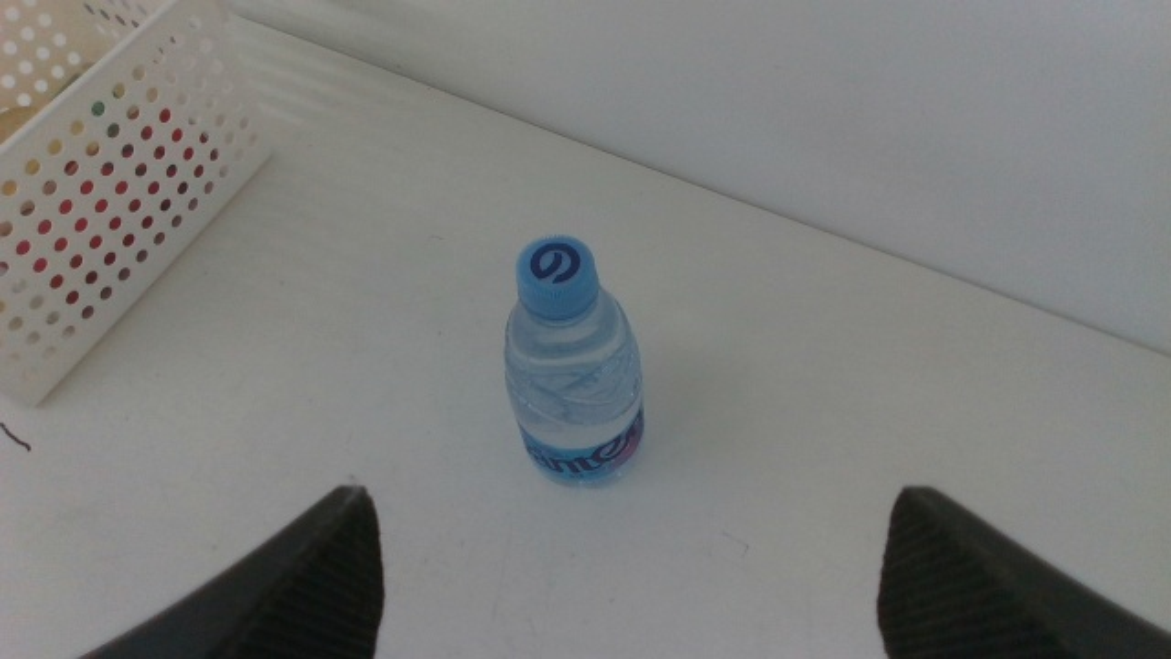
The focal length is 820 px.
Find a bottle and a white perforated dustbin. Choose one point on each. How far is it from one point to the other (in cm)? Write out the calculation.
Bottle: at (571, 367), depth ≈ 34.3 cm
White perforated dustbin: at (110, 183), depth ≈ 46.6 cm
Offset across the image ≈ 27.7 cm
Depth offset = 46.6 - 34.3 = 12.3 cm
Distance = √(offset across the image² + depth offset²) = √(27.7² + 12.3²) = 30.3 cm
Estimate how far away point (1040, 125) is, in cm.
40.9
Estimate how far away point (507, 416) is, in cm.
46.6
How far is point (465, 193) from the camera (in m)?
0.557
